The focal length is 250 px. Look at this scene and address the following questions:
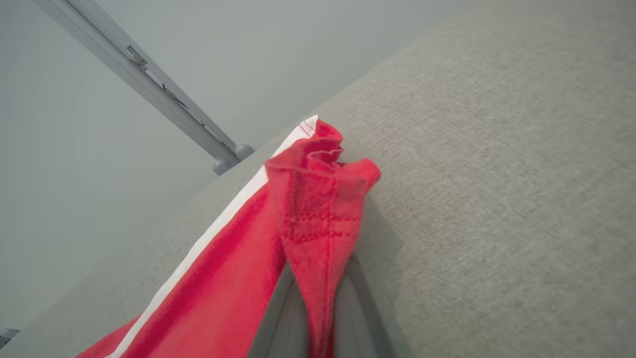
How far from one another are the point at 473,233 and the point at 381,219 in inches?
1.84

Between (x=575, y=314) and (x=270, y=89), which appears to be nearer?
(x=575, y=314)

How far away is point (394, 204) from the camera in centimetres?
14.7

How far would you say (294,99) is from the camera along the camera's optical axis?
1.824 ft

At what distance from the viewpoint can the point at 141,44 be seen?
41.8 centimetres

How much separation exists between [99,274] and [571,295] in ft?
1.40

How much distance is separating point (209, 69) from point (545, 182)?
53.8 cm

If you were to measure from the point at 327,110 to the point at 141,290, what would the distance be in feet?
0.82

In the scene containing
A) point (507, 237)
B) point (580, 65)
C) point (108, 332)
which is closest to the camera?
point (507, 237)

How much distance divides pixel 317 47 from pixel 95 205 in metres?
0.64

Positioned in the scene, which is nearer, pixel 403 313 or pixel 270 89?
pixel 403 313

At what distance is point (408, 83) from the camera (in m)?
0.21

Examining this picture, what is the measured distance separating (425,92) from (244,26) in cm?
40.2

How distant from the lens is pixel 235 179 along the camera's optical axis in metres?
0.26

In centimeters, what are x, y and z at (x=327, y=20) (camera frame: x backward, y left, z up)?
(-47.1, -2.1, 34.7)

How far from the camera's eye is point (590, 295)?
0.09 meters

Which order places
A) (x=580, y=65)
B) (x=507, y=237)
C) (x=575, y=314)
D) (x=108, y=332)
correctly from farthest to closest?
(x=108, y=332), (x=580, y=65), (x=507, y=237), (x=575, y=314)

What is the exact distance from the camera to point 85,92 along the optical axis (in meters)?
0.44

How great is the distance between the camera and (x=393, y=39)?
0.53 meters

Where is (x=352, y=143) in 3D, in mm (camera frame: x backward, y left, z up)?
(-200, -28, 45)

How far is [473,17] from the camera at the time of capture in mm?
229

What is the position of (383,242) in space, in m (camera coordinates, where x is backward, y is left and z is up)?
(-0.136, -0.037, -0.024)

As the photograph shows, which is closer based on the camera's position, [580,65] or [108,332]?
[580,65]
